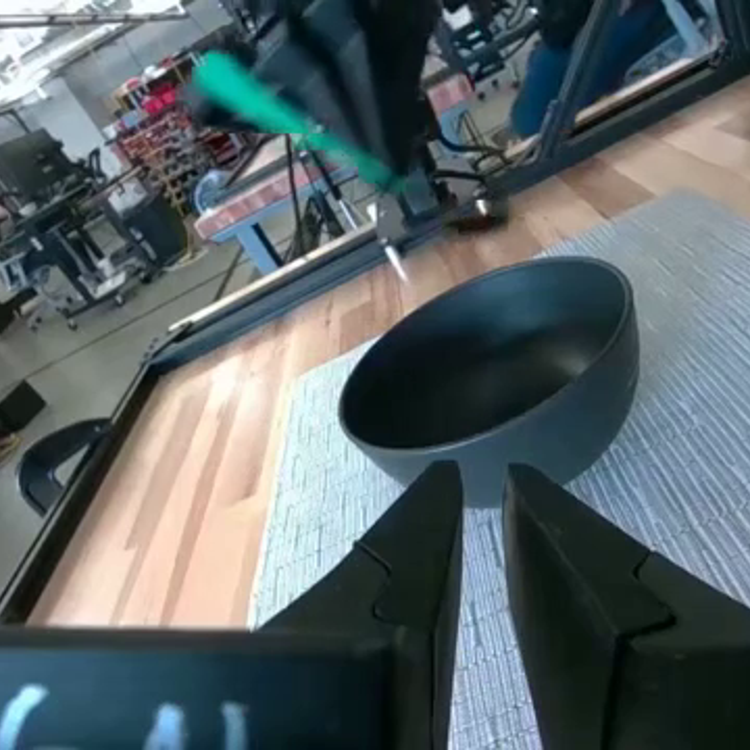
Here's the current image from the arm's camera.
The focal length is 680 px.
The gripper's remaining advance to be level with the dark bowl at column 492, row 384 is 27 centimeters.
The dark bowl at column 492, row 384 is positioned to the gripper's right.
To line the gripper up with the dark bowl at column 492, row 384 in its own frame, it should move 2 centimeters right and 8 centimeters down.
